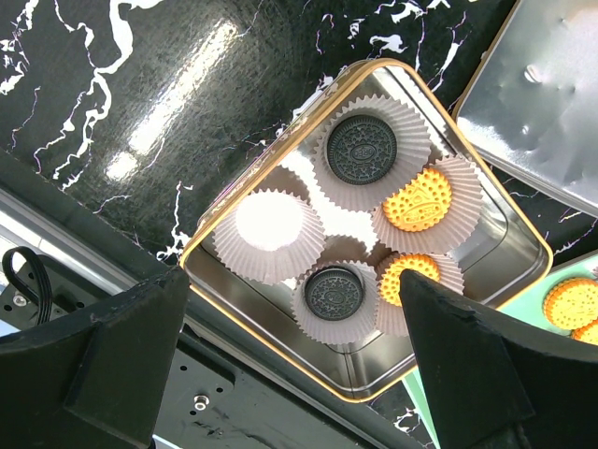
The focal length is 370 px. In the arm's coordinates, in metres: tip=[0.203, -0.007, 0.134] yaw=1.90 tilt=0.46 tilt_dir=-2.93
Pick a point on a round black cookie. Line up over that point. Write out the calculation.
Round black cookie: at (362, 142)
Going straight down, the gripper lands at: (288, 185)
Offset right in the picture ≈ 0.047 m
Offset up in the picture ≈ 0.033 m
Picture right, in the arm's axes = (cos(yaw), sin(yaw)) = (cos(1.90), sin(1.90)) = (-0.323, 0.946)
Picture up, in the arm's axes = (-sin(yaw), cos(yaw)) = (-0.946, -0.323)
Move = offset right × picture right + offset up × picture up = 0.047 × (-0.323, 0.946) + 0.033 × (-0.946, -0.323) = (-0.046, 0.034) m
New position = tip + move = (0.203, -0.007) + (-0.046, 0.034) = (0.157, 0.027) m
Length of the move = √((-0.046)² + 0.034²) = 0.057 m
Lined up to begin with (within 0.02 m)? 0.057 ≥ 0.02, so no
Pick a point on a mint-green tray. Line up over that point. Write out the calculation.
Mint-green tray: at (526, 308)
Going straight down, the gripper lands at: (288, 185)
Offset right in the picture ≈ 0.208 m
Offset up in the picture ≈ -0.110 m
Picture right, in the arm's axes = (cos(yaw), sin(yaw)) = (cos(1.90), sin(1.90)) = (-0.323, 0.946)
Picture up, in the arm's axes = (-sin(yaw), cos(yaw)) = (-0.946, -0.323)
Move = offset right × picture right + offset up × picture up = 0.208 × (-0.323, 0.946) + (-0.110) × (-0.946, -0.323) = (0.037, 0.232) m
New position = tip + move = (0.203, -0.007) + (0.037, 0.232) = (0.240, 0.225) m
Length of the move = √(0.037² + 0.232²) = 0.235 m
Lined up to begin with (within 0.02 m)? 0.235 ≥ 0.02, so no
